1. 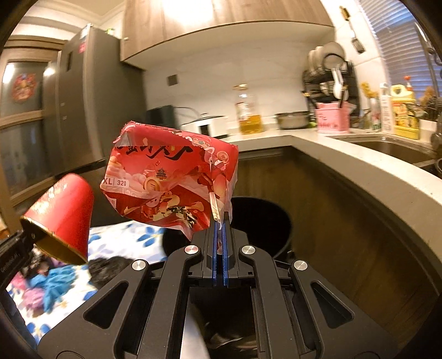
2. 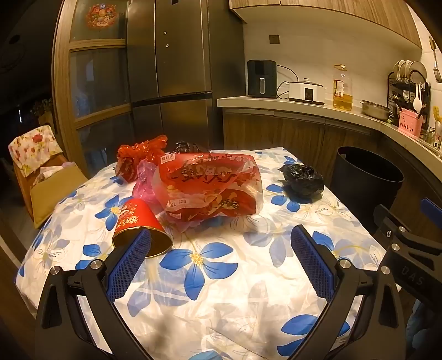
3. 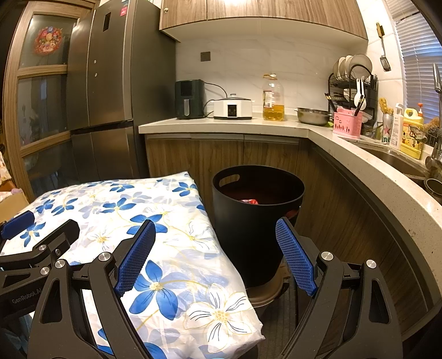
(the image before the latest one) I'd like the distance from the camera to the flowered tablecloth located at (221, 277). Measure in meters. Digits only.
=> 0.199
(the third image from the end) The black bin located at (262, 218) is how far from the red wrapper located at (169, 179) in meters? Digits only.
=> 0.275
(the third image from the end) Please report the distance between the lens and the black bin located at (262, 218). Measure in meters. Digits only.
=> 0.352
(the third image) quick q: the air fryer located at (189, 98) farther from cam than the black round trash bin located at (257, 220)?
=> Yes.
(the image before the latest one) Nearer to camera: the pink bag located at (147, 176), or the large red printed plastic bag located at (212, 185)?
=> large red printed plastic bag
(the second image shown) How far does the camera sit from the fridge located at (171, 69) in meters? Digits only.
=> 0.848
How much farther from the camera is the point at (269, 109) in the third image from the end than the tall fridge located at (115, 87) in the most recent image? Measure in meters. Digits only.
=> 0.419
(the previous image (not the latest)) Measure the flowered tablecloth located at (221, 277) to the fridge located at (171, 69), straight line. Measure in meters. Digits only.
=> 1.078
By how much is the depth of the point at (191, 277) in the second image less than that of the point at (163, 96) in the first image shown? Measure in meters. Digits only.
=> 1.061
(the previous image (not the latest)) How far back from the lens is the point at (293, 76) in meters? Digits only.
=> 1.125
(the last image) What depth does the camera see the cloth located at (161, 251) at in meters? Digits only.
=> 0.291
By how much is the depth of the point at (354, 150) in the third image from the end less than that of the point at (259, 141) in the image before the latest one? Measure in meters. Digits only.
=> 0.727
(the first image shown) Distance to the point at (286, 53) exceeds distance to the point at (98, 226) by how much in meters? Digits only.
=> 0.141
